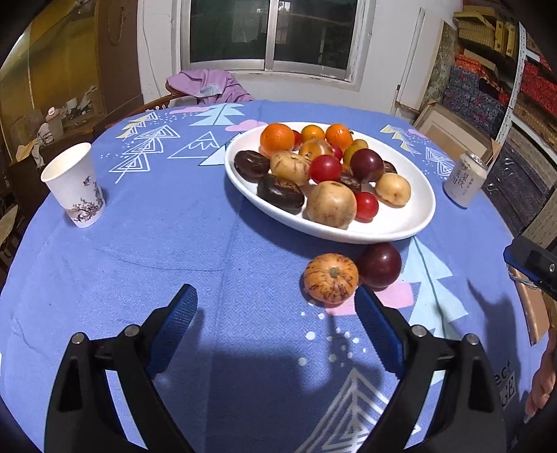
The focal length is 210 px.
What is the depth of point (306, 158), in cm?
21.5
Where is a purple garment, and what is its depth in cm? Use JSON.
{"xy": [209, 85], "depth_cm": 80.0}
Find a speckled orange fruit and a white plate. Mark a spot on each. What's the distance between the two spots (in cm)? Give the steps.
Speckled orange fruit: pixel (331, 278), depth ≈ 14.2 cm
White plate: pixel (400, 226), depth ≈ 19.6 cm
Offset across the image ≈ 9.9 cm
Depth offset = 19.6 − 14.2 = 5.4 cm
Distance = √(offset across the image² + depth offset²) = √(9.9² + 5.4²) = 11.3 cm
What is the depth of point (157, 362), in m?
0.062
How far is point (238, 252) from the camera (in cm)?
18.3
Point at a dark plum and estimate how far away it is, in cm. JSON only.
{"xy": [379, 266], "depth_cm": 15.1}
